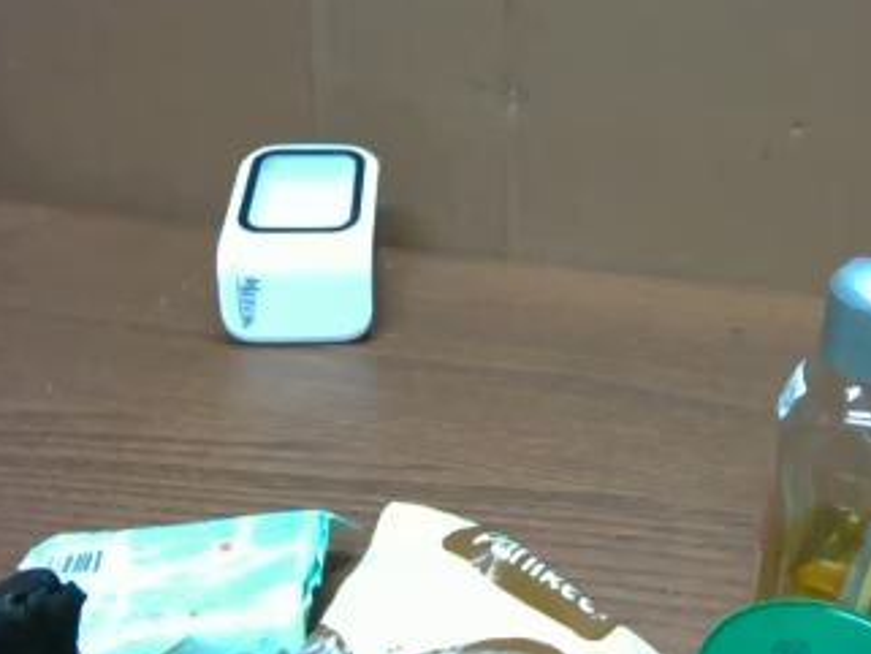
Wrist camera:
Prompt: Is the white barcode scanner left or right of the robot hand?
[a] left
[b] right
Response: a

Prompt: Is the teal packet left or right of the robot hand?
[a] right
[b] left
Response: b

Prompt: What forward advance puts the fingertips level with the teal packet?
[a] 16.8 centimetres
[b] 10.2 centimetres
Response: a

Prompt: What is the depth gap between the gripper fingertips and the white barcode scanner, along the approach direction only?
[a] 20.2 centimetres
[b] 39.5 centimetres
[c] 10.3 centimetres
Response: b

